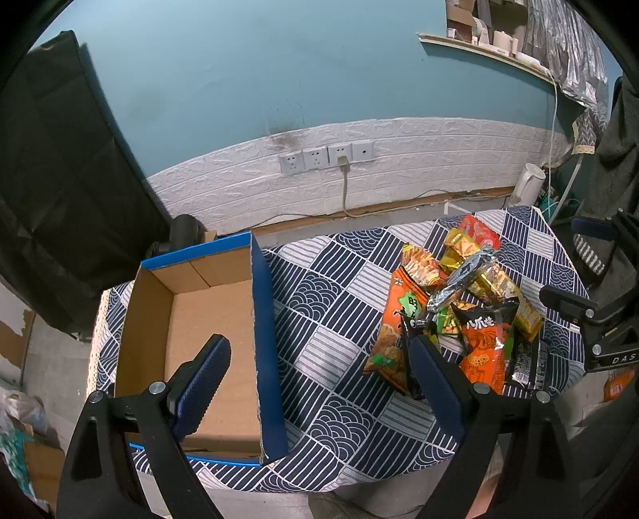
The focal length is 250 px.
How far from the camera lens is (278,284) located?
41.9 centimetres

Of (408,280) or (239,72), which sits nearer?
(408,280)

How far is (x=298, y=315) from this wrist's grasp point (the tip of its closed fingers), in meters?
0.24

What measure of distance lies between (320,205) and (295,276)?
60.3cm

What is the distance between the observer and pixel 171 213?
85.1 cm

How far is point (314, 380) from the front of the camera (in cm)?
30.8

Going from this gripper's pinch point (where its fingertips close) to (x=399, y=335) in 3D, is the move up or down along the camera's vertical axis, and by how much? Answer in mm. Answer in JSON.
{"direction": "down", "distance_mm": 45}

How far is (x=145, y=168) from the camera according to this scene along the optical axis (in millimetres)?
667

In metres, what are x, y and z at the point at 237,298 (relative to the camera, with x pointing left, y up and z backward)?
(0.140, -0.051, -0.411)

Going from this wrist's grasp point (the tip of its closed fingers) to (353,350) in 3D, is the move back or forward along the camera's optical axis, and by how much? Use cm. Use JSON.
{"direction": "forward", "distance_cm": 18.9}

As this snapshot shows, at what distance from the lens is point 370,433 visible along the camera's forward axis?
0.816ft

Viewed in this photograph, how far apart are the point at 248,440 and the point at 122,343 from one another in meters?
0.23

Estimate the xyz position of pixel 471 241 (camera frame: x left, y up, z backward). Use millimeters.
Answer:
(-242, 43, -332)

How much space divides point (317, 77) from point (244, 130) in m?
0.28

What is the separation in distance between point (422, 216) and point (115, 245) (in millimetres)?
1142

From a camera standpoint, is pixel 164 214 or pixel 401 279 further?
pixel 164 214

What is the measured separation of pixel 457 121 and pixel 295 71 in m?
0.60

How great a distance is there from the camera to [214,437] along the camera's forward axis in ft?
0.90

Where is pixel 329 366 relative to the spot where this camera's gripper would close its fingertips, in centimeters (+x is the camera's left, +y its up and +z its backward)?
(-1.6, -9.6, -18.1)

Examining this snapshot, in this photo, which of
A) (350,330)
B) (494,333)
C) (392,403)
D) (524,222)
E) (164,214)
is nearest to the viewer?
(494,333)

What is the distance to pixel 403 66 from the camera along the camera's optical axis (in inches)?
20.77

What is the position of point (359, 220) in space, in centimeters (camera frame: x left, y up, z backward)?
(-17.0, 19.7, -98.9)

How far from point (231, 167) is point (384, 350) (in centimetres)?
75.9

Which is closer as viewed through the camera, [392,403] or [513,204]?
[392,403]

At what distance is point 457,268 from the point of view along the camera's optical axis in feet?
1.04

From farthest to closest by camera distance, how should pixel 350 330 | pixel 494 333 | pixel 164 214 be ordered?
pixel 164 214, pixel 350 330, pixel 494 333

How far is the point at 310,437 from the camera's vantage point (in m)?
0.27
